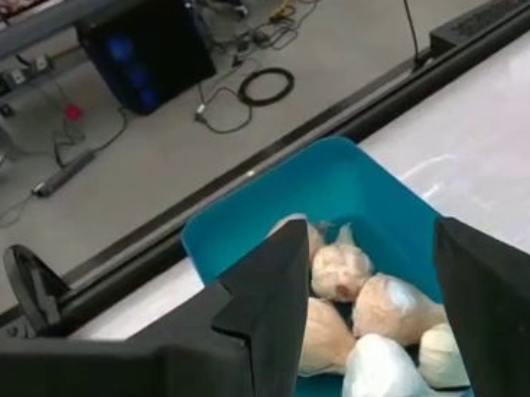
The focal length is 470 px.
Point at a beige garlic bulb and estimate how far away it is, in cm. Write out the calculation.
Position in the image: (328, 341)
Endpoints: (324, 372), (334, 307)
Apparent size = √((334 − 324)² + (372 − 307)²) = 66 px
Real size ≈ 3.5 cm
Distance from the camera = focal length × real size ÷ apparent size = 470 × 3.5 ÷ 66 = 24.9 cm
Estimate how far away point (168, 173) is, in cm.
195.5
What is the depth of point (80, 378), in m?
0.035
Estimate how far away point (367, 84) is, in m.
2.055
